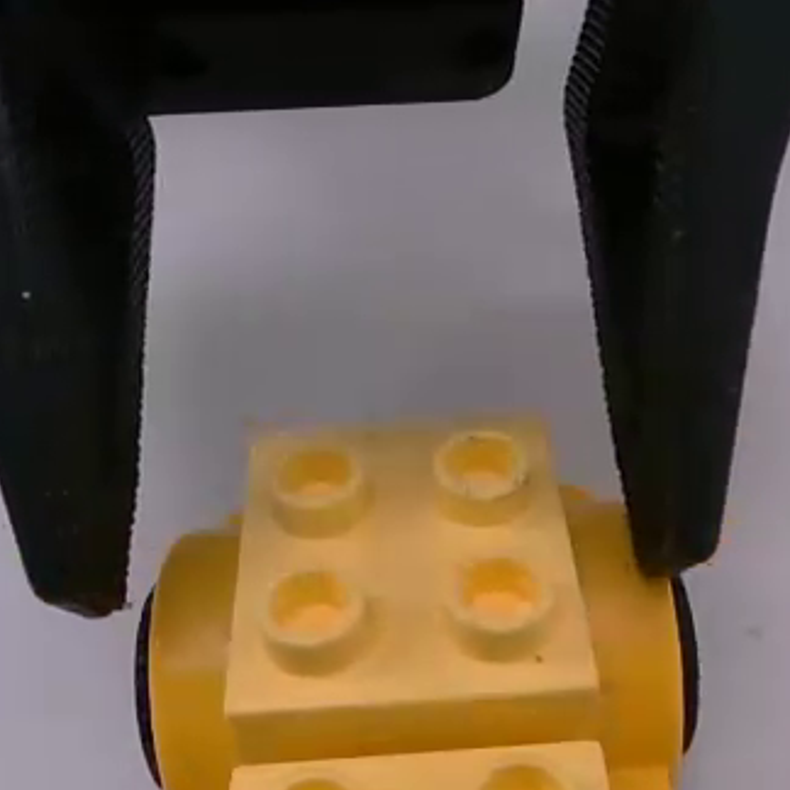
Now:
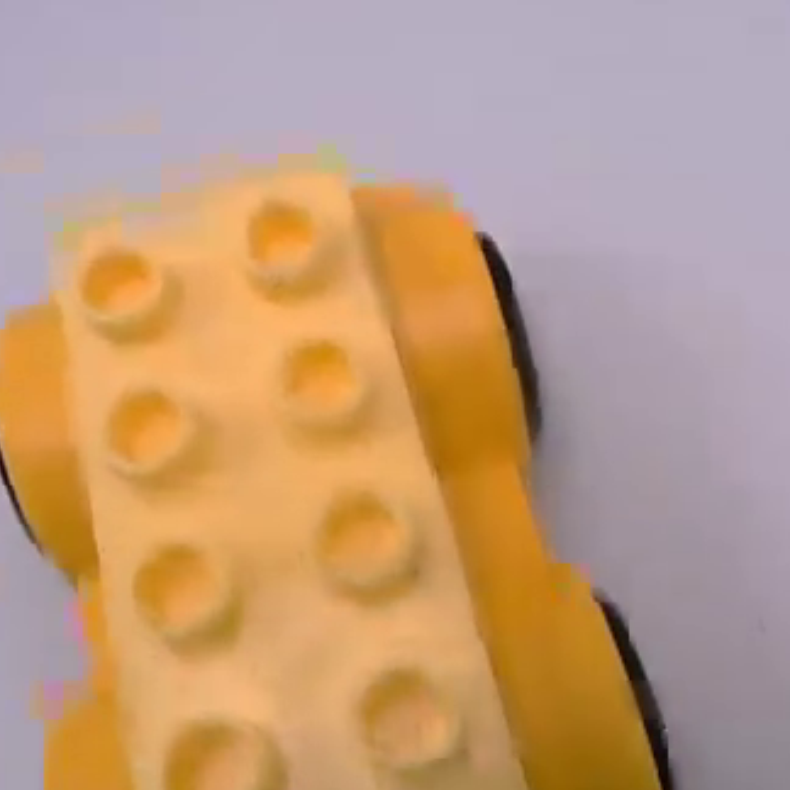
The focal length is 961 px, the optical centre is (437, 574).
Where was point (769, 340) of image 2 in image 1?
out of view
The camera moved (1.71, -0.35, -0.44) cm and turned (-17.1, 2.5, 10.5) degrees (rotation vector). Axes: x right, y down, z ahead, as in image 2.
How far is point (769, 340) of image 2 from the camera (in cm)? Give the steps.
Match in image 1: out of view, so can't triangulate
Depth ≈ 13.1 cm
